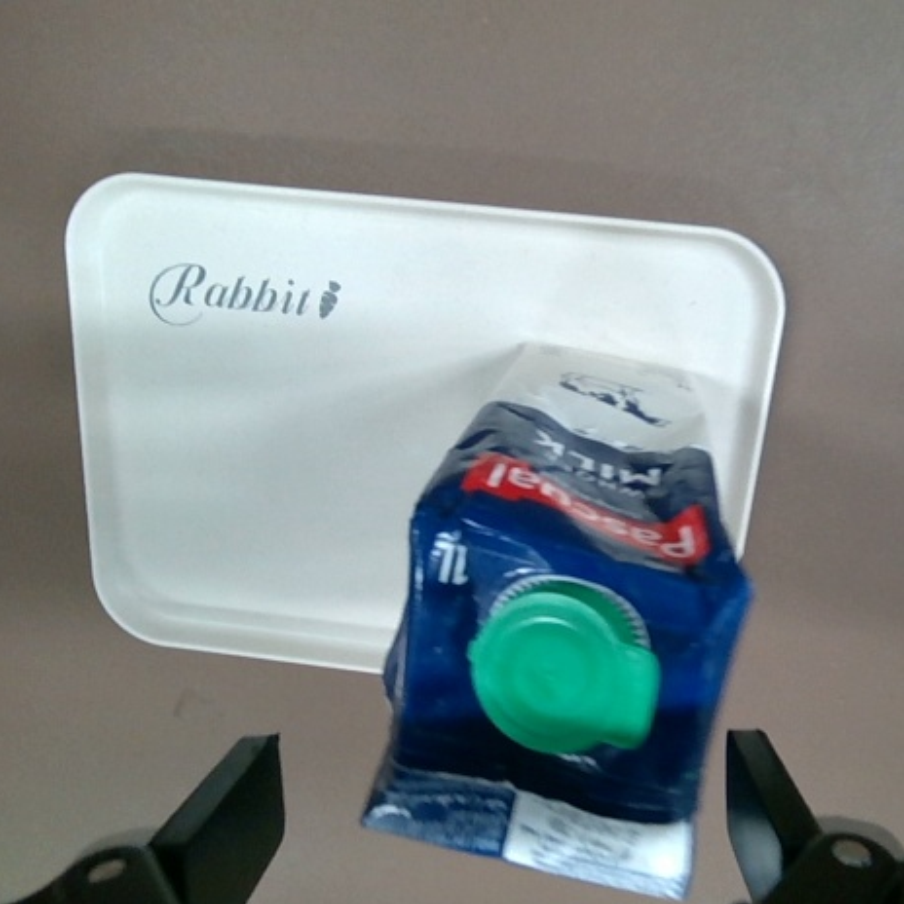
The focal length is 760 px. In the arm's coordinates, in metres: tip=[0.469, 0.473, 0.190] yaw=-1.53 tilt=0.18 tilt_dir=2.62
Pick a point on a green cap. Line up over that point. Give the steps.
Green cap: at (560, 673)
Where the gripper would land: (504, 745)
Error right in the image ~ 0.013 m
Error up in the image ~ 0.025 m
Image right, in the arm's axes = (cos(yaw), sin(yaw)) = (cos(-1.53), sin(-1.53)) = (0.041, -0.999)
Image up, in the arm's axes = (-sin(yaw), cos(yaw)) = (0.999, 0.041)
Move = error right * image right + error up * image up = 0.013 * (0.041, -0.999) + 0.025 * (0.999, 0.041) = (0.026, -0.012) m
New position = tip + move = (0.469, 0.473) + (0.026, -0.012) = (0.495, 0.461) m
Length of the move = sqrt(0.026**2 + (-0.012)**2) = 0.029 m
Lined up already (within 0.02 m)? 0.029 >= 0.02, so no
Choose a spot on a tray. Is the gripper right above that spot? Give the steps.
Tray: at (318, 449)
Where the gripper would land: (504, 745)
Error right in the image ~ -0.114 m
Error up in the image ~ 0.019 m
Image right, in the arm's axes = (cos(yaw), sin(yaw)) = (cos(-1.53), sin(-1.53)) = (0.041, -0.999)
Image up, in the arm's axes = (-sin(yaw), cos(yaw)) = (0.999, 0.041)
Move = error right * image right + error up * image up = -0.114 * (0.041, -0.999) + 0.019 * (0.999, 0.041) = (0.014, 0.115) m
New position = tip + move = (0.469, 0.473) + (0.014, 0.115) = (0.483, 0.588) m
Length of the move = sqrt(0.014**2 + 0.115**2) = 0.116 m
Lined up (within 0.02 m)? 0.116 >= 0.02, so no
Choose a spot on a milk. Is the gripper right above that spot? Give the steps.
Milk: at (569, 587)
Where the gripper would land: (504, 745)
Error right in the image ~ 0.015 m
Error up in the image ~ 0.039 m
Image right, in the arm's axes = (cos(yaw), sin(yaw)) = (cos(-1.53), sin(-1.53)) = (0.041, -0.999)
Image up, in the arm's axes = (-sin(yaw), cos(yaw)) = (0.999, 0.041)
Move = error right * image right + error up * image up = 0.015 * (0.041, -0.999) + 0.039 * (0.999, 0.041) = (0.040, -0.013) m
New position = tip + move = (0.469, 0.473) + (0.040, -0.013) = (0.509, 0.460) m
Length of the move = sqrt(0.040**2 + (-0.013)**2) = 0.042 m
Lined up (within 0.02 m)? 0.042 >= 0.02, so no
